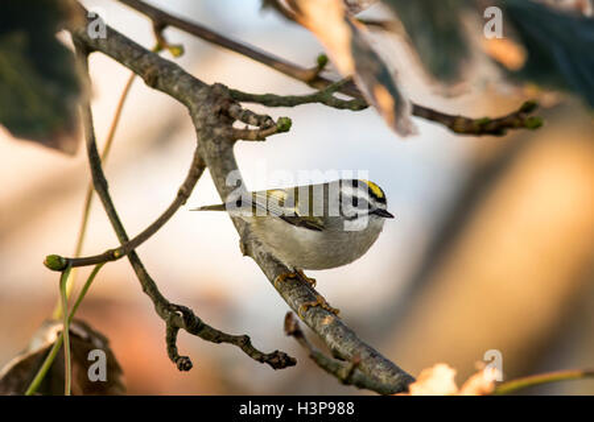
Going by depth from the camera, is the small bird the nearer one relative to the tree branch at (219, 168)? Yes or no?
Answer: No.
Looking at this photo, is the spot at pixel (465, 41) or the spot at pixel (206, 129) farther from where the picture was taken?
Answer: spot at pixel (206, 129)
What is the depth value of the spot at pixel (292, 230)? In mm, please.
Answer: 560
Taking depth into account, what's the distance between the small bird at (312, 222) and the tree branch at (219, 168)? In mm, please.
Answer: 145
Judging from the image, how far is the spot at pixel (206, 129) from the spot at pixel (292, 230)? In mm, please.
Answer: 129
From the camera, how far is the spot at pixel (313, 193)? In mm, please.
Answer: 615
